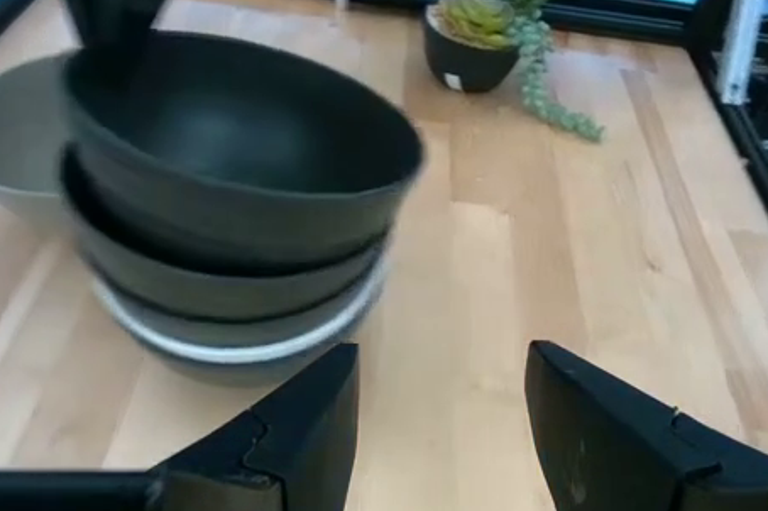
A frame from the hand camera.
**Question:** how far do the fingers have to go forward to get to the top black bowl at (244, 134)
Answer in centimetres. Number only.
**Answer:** 20.1

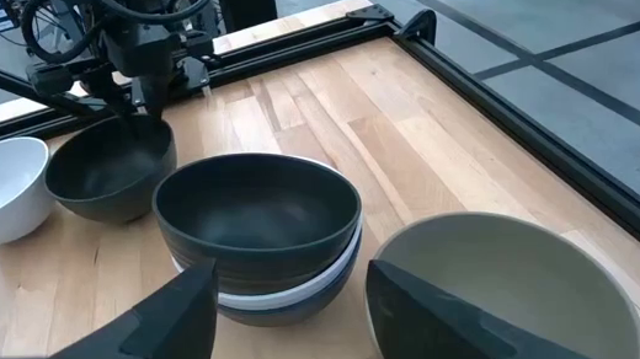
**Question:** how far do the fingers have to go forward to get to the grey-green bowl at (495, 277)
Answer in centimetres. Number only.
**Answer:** 17.5

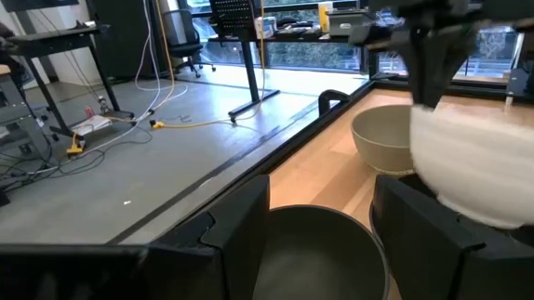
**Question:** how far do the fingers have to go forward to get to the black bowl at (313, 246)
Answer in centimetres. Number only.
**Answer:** 15.1

